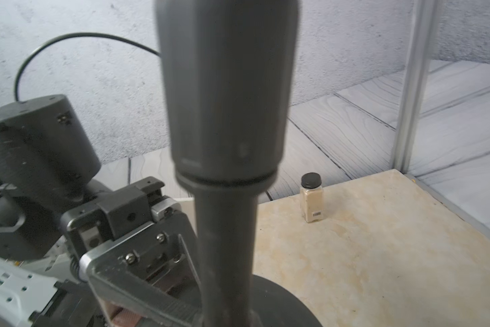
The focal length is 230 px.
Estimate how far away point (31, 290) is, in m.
0.329
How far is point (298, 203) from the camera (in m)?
0.603
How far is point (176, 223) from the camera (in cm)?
15.6
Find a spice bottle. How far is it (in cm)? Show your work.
Pixel: (311, 194)
Endpoints: (310, 172), (313, 221)
Span in pixels = √((313 - 310)² + (221 - 172)²) = 49 px
Actual span ≈ 11.0 cm
Depth = focal length · actual span / span in pixels = 230 · 11.0 / 49 = 51.6 cm
